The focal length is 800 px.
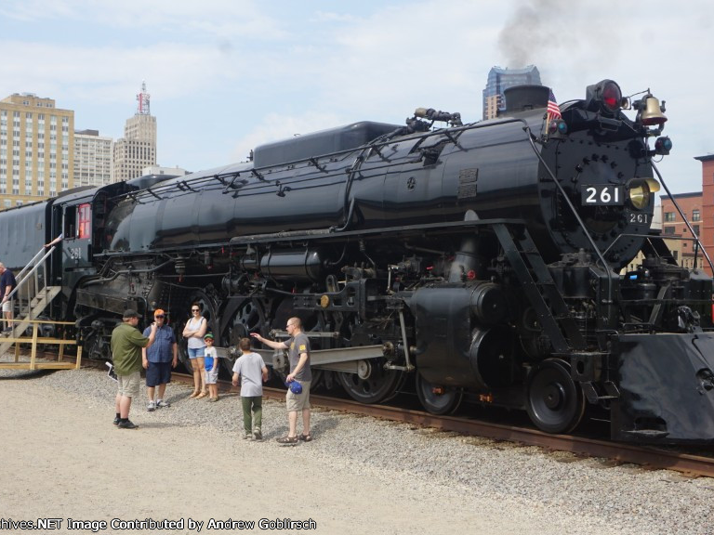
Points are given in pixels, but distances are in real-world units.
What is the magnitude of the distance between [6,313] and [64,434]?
386 inches

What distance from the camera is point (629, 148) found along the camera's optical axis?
9.80m

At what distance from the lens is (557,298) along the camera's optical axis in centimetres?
831

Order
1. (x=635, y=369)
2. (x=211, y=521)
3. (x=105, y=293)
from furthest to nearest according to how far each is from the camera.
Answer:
1. (x=105, y=293)
2. (x=635, y=369)
3. (x=211, y=521)

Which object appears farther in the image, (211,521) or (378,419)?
(378,419)

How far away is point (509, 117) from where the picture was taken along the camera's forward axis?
10021 millimetres

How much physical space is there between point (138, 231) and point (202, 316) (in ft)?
8.69

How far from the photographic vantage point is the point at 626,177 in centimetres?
974

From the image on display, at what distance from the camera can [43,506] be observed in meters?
6.46

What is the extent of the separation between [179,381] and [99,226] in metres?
4.49

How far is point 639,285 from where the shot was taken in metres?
8.72

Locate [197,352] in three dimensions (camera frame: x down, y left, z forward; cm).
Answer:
(140, 262, 1327)

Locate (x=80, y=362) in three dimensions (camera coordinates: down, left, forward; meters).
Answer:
(2.11, 6.11, 17.97)

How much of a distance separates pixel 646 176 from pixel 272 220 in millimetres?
5573

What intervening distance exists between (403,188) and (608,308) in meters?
3.33

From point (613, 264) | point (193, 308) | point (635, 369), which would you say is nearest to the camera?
point (635, 369)

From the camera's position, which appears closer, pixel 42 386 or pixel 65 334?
pixel 42 386

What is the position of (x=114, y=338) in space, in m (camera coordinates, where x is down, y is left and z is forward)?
(0.97, 3.30, 11.05)

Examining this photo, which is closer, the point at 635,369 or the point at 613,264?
the point at 635,369

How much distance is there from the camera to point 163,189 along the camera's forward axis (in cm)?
1610

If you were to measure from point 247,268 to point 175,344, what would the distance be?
6.14 feet

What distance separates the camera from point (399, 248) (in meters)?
10.5

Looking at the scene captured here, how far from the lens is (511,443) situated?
904 centimetres
